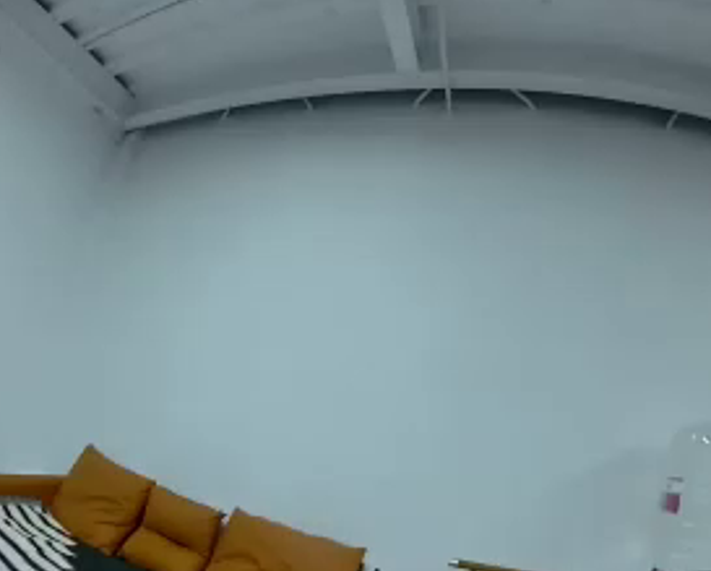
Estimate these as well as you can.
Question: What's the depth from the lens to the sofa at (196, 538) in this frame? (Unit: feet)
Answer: Its depth is about 3.8 feet.

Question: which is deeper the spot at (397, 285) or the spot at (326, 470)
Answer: The spot at (397, 285) is further away.

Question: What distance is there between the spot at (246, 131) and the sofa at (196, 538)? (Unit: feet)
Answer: Looks like 6.7 feet.

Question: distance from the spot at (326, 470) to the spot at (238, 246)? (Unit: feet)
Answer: It comes to 3.6 feet.

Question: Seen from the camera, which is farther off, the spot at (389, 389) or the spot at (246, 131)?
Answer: Probably the spot at (246, 131).

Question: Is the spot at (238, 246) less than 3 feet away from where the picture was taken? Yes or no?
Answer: No

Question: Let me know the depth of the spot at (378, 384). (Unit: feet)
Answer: 4.6 feet or so.

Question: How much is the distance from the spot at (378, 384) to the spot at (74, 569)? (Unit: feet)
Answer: Close to 4.2 feet.

